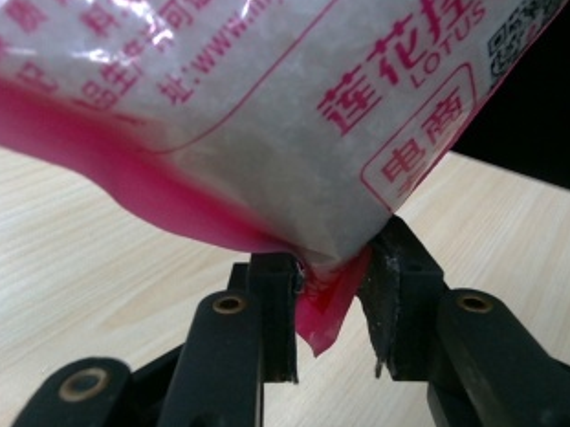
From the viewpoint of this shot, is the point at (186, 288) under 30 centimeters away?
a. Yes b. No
a.
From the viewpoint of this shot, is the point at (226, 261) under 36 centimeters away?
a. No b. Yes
b.
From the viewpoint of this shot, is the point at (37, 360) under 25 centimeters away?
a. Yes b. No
a.
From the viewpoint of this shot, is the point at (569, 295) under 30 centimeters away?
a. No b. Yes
b.
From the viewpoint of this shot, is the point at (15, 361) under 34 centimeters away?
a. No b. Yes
b.
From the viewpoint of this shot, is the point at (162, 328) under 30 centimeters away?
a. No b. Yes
b.
